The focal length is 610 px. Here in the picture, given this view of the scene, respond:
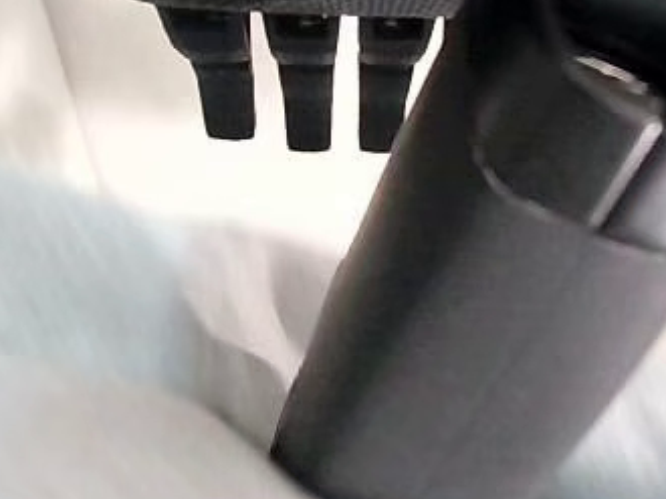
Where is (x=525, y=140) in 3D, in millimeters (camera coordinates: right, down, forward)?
(17, -10, 54)

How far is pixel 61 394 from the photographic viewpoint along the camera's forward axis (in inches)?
4.44

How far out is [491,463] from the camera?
7.6cm

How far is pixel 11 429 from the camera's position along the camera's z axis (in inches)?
4.31

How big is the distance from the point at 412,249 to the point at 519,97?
0.065ft

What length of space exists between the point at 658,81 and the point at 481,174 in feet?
0.063

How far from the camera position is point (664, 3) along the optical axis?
0.053 m

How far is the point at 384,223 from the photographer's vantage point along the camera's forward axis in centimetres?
7.1

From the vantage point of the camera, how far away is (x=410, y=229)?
0.066 metres

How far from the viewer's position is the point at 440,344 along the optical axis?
0.067 metres

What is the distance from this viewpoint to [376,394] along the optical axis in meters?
0.073

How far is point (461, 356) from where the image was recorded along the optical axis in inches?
2.64

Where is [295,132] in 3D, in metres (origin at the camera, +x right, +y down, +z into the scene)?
(-0.010, -0.031, 0.162)

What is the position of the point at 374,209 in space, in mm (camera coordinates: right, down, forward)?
(5, -5, 74)

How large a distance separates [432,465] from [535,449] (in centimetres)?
1.3
